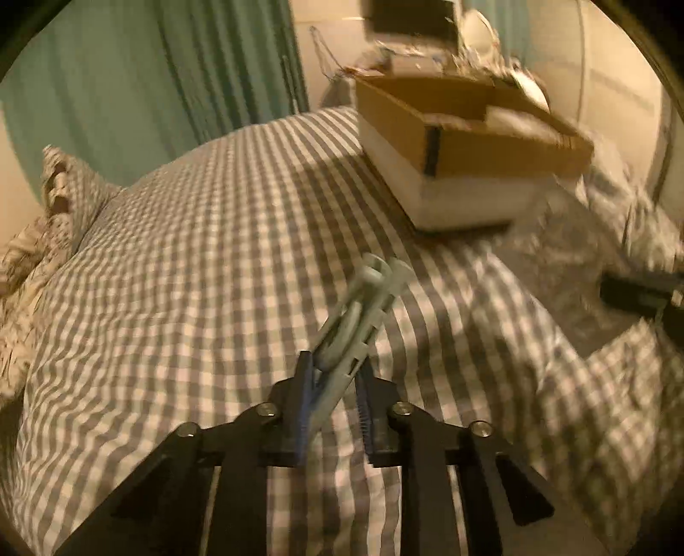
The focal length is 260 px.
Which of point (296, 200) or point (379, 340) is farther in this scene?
point (296, 200)

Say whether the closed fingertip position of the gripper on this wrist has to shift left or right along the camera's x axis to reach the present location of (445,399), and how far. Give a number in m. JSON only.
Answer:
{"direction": "right", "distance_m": 0.068}

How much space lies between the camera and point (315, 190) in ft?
0.900

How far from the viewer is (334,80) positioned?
1.475 metres

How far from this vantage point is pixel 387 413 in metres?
0.078

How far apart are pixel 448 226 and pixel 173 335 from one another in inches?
9.29

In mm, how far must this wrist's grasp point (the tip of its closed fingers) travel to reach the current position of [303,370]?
33

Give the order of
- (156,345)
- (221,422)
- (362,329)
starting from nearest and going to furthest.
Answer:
(362,329)
(221,422)
(156,345)

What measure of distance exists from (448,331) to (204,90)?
2.205m

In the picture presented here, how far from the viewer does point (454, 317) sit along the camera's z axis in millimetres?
171

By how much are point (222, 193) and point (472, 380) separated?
1.079ft

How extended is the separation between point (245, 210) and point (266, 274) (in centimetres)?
9.9

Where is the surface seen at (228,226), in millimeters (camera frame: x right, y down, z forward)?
(-107, -68, 254)

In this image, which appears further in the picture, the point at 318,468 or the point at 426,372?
the point at 426,372

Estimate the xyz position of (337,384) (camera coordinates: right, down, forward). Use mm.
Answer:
(2, 37, 101)

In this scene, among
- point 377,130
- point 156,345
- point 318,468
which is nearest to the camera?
point 318,468

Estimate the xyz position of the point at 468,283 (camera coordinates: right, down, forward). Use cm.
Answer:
(10.4, -0.7, 18.1)

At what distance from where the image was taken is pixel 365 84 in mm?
198

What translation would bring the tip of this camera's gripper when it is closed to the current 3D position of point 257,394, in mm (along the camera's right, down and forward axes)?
(-48, 32, 29)

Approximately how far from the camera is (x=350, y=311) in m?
0.102

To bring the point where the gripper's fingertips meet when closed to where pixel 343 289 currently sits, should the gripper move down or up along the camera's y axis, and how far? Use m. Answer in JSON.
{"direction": "up", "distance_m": 0.037}

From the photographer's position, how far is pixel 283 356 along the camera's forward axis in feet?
0.576

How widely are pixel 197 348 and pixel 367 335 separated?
5.57 inches

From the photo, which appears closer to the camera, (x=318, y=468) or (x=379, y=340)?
(x=318, y=468)

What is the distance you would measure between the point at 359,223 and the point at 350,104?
1587mm

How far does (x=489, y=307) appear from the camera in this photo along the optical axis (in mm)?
162

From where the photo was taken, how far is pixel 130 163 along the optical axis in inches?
31.21
